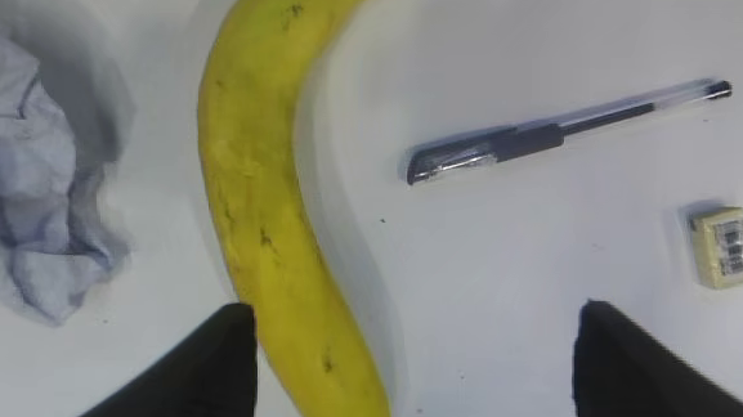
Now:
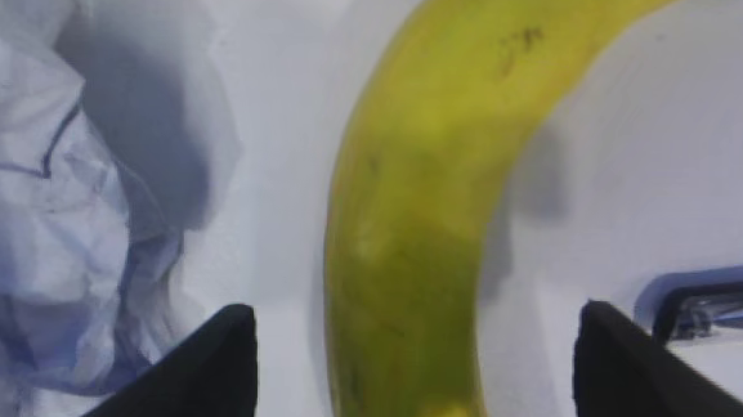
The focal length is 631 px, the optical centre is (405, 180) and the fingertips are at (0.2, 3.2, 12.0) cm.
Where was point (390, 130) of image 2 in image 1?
[226, 66]
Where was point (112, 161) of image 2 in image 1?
[61, 107]
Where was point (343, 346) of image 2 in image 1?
[217, 193]
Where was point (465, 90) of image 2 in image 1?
[265, 40]
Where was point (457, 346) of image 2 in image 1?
[284, 180]
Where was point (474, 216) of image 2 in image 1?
[283, 109]
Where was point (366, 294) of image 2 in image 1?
[226, 156]
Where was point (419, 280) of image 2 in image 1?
[257, 145]
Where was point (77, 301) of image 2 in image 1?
[44, 197]
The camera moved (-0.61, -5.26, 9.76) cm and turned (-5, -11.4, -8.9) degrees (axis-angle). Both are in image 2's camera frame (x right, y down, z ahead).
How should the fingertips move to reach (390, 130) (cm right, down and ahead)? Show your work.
In image 1: (226, 66)
Lens distortion: small
Without the rotation = (226, 66) rotated by (5, 11.4, 8.9) degrees = (377, -4)
Disparity in y = -4 − 130 = -134 px
Pixels from centre = -4 − 180 = -184 px
Depth = (focal length × move down − pixels from centre × move ahead) ÷ disparity = (631 × (-5.26) − (-184) × 9.76) ÷ (-134) = (-3319.06 − (-1795.84)) ÷ (-134) = -1523.22 ÷ (-134) = 11.4 cm
Right of the camera = (x − centre x) × depth ÷ focal length = (390 − 405) × 11.4 ÷ 631 = -0.3 cm
Down from the camera = (y − centre y) × depth ÷ focal length = (130 − 180) × 11.4 ÷ 631 = -0.9 cm
From the fingertips = (right, down, depth) − fingertips = (-0.3, -0.9, 11.4) − (0.2, 3.2, 12.0) = (-0.5, -4.1, -0.6) cm
Is that point where the fingertips would close? no
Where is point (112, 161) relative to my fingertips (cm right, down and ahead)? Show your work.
In image 1: (61, 107)
Lens distortion: small
Without the rotation = (61, 107) rotated by (5, 11.4, 8.9) degrees = (223, 19)
Disparity in y = 19 − 161 = -142 px
Pixels from centre = 19 − 180 = -161 px
Depth = (focal length × move down − pixels from centre × move ahead) ÷ disparity = (631 × (-5.26) − (-161) × 9.76) ÷ (-142) = (-3319.06 − (-1571.36)) ÷ (-142) = -1747.7 ÷ (-142) = 12.3 cm
Right of the camera = (x − centre x) × depth ÷ focal length = (112 − 405) × 12.3 ÷ 631 = -5.7 cm
Down from the camera = (y − centre y) × depth ÷ focal length = (161 − 180) × 12.3 ÷ 631 = -0.4 cm
From the fingertips = (right, down, depth) − fingertips = (-5.7, -0.4, 12.3) − (0.2, 3.2, 12.0) = (-5.9, -3.6, 0.3) cm
Is that point where the fingertips would close? no
